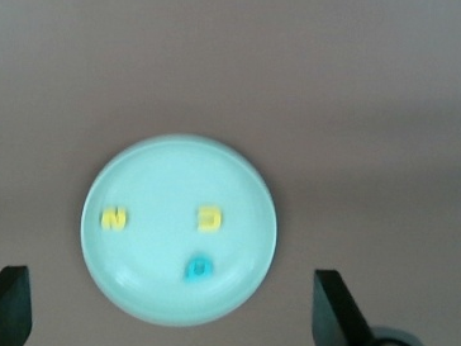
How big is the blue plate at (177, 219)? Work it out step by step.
Actual span ≈ 19.7 cm
Edges: (81, 230), (275, 230)
Apparent span = 275 - 81 = 194 px
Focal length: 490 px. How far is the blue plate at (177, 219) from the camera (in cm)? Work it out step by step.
Distance = focal length * actual span / apparent span = 490 * 19.7 / 194 = 49.8 cm
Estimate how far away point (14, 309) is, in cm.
13.8
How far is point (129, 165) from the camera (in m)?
0.50
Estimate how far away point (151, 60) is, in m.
0.49
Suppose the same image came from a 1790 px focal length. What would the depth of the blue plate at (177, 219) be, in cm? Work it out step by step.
Distance = focal length * actual span / apparent span = 1790 * 19.7 / 194 = 181.8 cm
